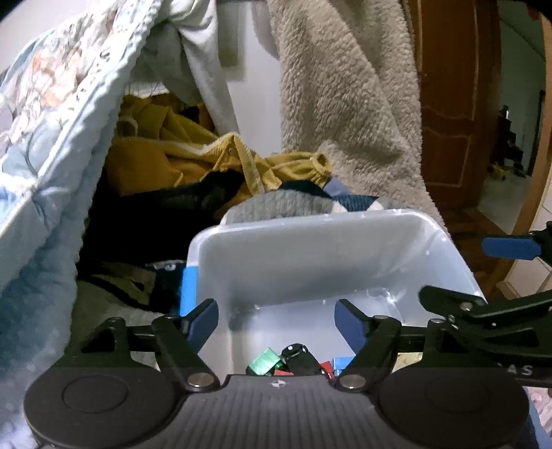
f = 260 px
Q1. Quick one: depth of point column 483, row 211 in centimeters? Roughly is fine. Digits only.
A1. 164

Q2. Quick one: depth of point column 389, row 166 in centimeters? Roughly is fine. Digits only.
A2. 43

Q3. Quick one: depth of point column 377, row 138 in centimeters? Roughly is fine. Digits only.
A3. 39

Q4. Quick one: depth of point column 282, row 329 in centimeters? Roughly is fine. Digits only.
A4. 32

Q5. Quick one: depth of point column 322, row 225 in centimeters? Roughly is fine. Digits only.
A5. 26

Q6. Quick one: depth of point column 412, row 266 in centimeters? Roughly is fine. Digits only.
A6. 30

